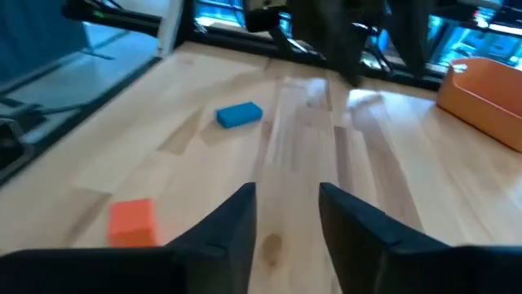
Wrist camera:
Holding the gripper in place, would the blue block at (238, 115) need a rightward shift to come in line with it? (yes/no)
yes
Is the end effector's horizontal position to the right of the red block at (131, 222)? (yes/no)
yes
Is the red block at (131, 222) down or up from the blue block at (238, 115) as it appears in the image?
down
